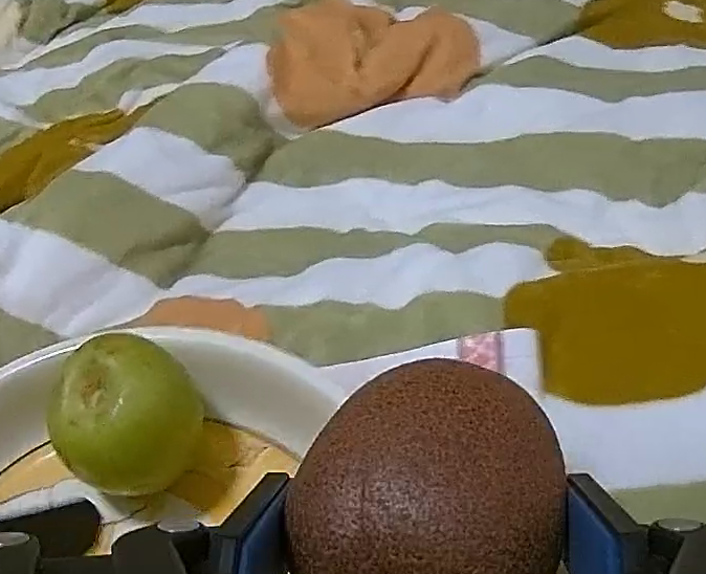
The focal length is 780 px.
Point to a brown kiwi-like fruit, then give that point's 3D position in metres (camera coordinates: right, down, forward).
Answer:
[428, 504], at (0.011, 0.033, 0.114)

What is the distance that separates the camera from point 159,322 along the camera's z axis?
0.548 metres

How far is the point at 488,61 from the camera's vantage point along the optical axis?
0.774 m

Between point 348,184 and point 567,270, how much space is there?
0.241 m

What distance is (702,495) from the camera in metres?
0.344

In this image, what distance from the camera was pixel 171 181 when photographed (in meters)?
0.649

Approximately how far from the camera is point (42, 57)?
0.909 meters

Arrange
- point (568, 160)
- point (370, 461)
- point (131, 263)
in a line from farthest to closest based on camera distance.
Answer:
point (568, 160) → point (131, 263) → point (370, 461)

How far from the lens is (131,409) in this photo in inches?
9.04

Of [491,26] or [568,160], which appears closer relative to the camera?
[568,160]

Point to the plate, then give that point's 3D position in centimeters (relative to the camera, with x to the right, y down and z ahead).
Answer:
(266,365), at (-2.9, 2.6, 25.6)

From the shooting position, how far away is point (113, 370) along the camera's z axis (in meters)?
0.235

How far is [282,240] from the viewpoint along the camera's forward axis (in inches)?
25.08

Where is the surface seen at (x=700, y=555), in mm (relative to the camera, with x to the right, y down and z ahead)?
(42, 33, 84)

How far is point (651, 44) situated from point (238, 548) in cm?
81.6

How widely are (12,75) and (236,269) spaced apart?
49.9 cm

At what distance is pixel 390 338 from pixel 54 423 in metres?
0.267

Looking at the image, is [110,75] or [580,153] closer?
[580,153]

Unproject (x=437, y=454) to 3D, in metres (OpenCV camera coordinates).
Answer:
(0.013, 0.026, 0.119)
